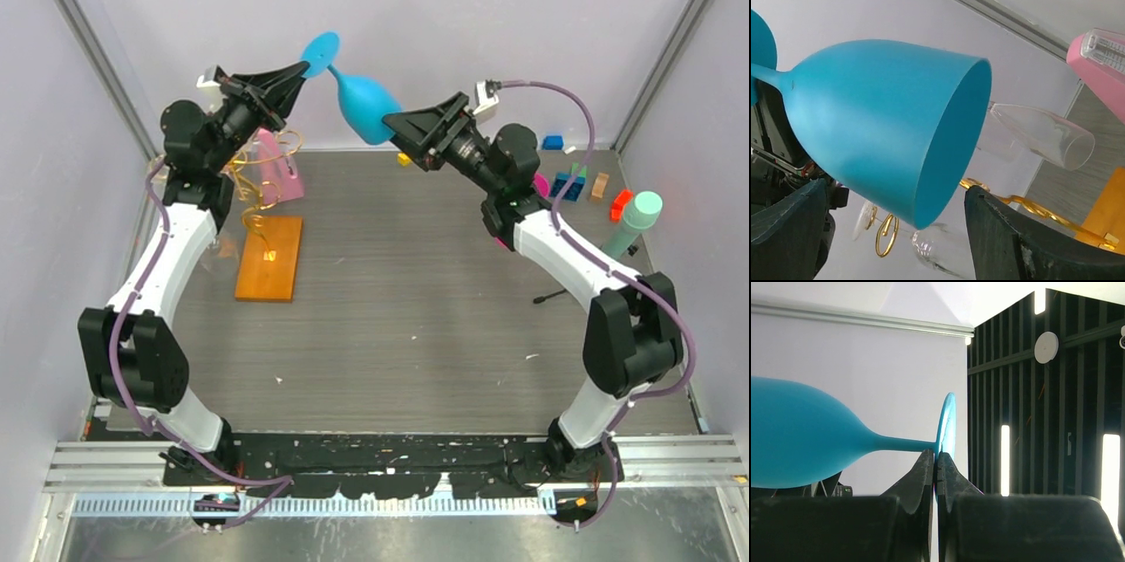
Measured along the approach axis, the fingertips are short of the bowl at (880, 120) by 0.010 meters.
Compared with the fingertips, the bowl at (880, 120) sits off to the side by 0.005 meters to the left.
